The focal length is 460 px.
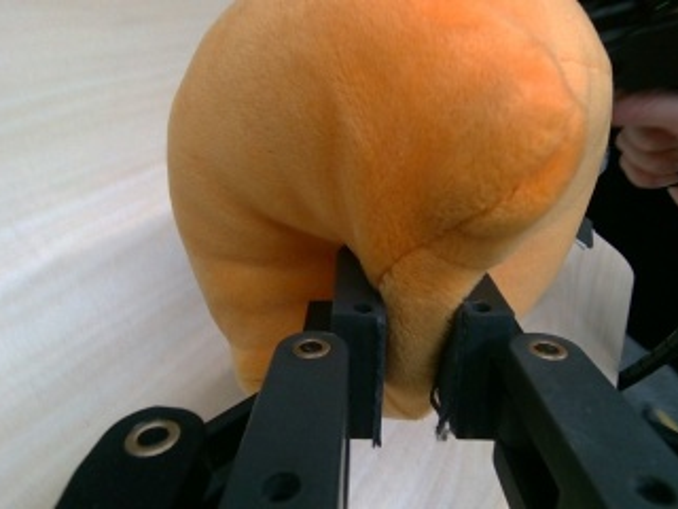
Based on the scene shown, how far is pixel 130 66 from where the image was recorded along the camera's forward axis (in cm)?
30.0

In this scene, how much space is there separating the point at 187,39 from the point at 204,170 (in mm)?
309

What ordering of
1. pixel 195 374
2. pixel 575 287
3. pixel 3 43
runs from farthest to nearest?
pixel 575 287, pixel 3 43, pixel 195 374

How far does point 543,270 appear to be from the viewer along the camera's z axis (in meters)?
0.118

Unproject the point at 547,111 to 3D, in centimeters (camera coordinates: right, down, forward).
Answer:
(2.9, -2.0, 6.3)

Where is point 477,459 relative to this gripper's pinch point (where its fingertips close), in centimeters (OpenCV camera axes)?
(5.2, 9.1, 10.6)

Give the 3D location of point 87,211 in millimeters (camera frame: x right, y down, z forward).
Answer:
(-117, -20, 220)

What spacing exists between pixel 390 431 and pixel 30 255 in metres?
0.172

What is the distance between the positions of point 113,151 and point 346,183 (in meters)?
0.215

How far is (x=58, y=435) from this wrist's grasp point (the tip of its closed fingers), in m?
0.132

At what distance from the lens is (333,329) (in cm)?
7.9

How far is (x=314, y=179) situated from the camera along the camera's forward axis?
0.081 meters

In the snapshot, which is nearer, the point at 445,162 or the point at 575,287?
the point at 445,162

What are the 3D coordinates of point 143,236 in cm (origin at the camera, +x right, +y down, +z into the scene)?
(-9.3, -0.9, 22.4)

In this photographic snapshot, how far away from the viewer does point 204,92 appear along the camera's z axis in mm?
83

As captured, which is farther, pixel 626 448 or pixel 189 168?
pixel 189 168

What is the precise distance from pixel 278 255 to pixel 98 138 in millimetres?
201

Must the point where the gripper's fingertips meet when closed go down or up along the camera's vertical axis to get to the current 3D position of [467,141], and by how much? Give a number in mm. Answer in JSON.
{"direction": "up", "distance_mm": 24}

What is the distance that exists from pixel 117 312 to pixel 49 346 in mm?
27

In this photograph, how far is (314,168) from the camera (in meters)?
0.080

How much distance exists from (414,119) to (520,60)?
0.055 feet

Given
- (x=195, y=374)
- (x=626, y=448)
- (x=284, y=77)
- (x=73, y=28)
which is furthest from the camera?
(x=73, y=28)

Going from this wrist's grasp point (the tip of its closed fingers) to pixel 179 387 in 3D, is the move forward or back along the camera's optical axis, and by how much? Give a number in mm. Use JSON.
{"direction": "forward", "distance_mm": 73}

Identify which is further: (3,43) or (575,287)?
(575,287)

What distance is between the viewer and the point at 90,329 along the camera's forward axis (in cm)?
18.6

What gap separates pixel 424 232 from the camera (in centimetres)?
7.6

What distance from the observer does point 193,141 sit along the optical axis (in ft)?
0.287
